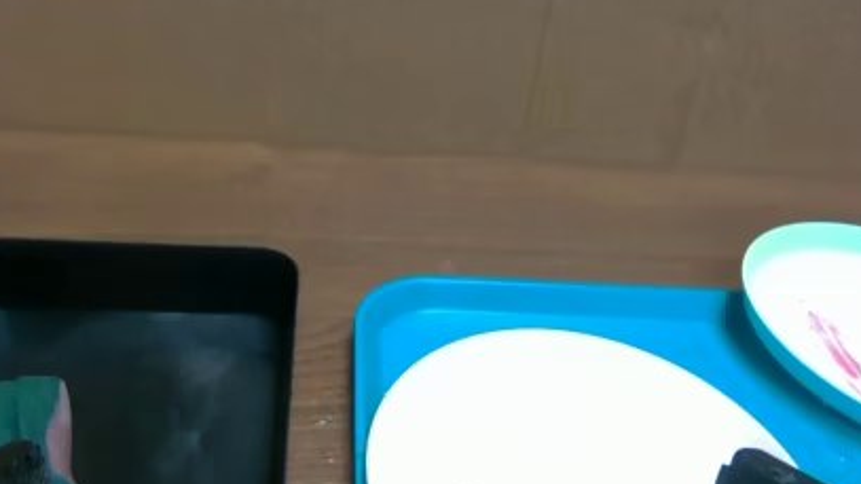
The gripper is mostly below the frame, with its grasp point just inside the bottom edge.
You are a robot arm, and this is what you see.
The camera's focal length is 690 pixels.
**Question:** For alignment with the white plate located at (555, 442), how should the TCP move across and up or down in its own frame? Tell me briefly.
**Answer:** Move 0.079 m to the right and 0.155 m down.

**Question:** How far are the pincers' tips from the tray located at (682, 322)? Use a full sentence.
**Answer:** The tray located at (682, 322) sits 0.371 m from the gripper's fingertips.

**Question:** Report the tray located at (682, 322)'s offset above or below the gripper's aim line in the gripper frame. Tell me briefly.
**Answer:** The gripper should go 0.159 m down.

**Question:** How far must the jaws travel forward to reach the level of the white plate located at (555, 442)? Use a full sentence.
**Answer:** For the fingertips to be even with the white plate located at (555, 442), the arm must advance 0.174 m.

